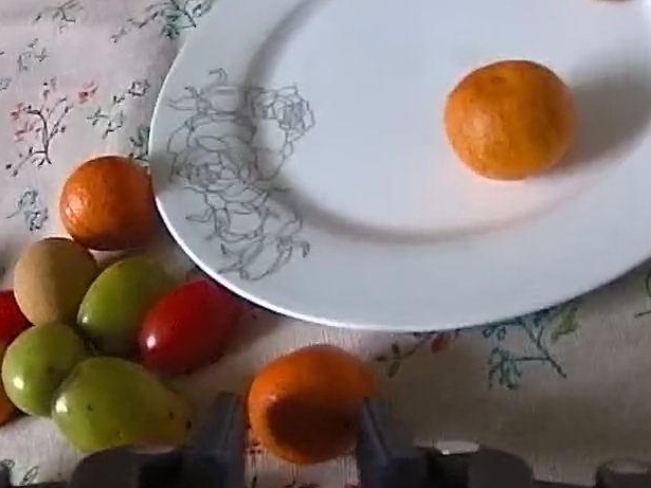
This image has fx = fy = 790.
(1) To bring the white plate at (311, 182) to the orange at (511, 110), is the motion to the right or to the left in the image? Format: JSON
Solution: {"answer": "right"}
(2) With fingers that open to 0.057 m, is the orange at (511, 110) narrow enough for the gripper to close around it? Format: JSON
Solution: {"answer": true}
